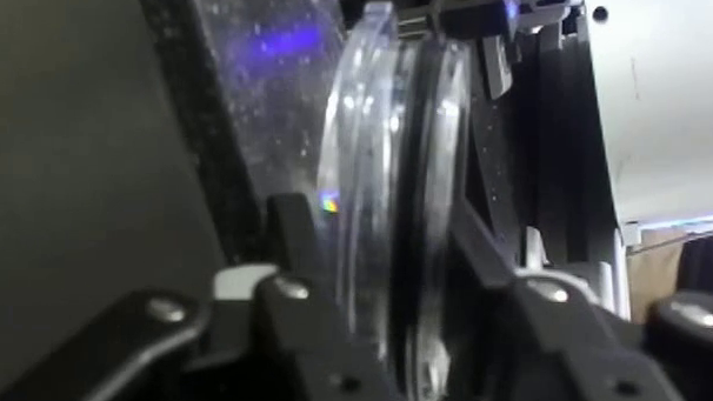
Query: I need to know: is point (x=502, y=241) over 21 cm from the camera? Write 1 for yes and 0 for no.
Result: 1
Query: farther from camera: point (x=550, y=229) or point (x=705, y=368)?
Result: point (x=550, y=229)
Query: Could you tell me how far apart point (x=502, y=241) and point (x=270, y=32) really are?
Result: 26.9 cm
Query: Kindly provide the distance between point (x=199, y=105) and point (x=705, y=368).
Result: 9.5 cm
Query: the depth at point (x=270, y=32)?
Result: 18.9 cm
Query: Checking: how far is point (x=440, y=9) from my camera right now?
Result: 30.8 cm
